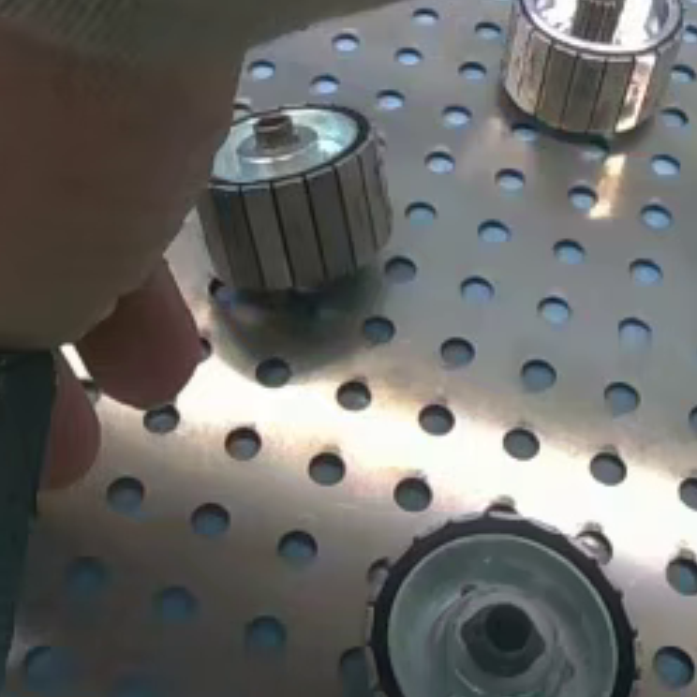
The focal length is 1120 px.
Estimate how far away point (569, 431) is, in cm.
20.2
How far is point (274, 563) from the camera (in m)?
0.184
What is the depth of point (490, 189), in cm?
23.9
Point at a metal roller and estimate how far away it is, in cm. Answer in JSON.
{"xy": [597, 23], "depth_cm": 23.5}
